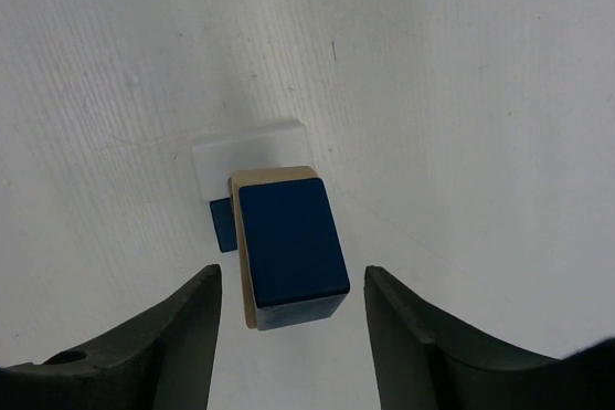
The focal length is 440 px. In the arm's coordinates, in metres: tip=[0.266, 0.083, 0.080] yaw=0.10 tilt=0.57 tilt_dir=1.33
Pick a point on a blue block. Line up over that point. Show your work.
Blue block: pixel (296, 260)
Spot straight below the gripper: (297, 264)
Gap right in the picture ≈ -0.003 m
Gap up in the picture ≈ 0.007 m
Picture right, in the arm's axes = (cos(yaw), sin(yaw)) = (cos(0.10), sin(0.10)) = (0.995, 0.100)
Picture up, in the arm's axes = (-sin(yaw), cos(yaw)) = (-0.100, 0.995)
Move = gap right * picture right + gap up * picture up = -0.003 * (0.995, 0.100) + 0.007 * (-0.100, 0.995) = (-0.004, 0.007) m
Goal = tip + move = (0.266, 0.083) + (-0.004, 0.007) = (0.262, 0.090) m
Distance to move = sqrt((-0.004)^2 + 0.007^2) = 0.008 m
Lined up already (within 0.02 m)? 0.008 < 0.02, so yes
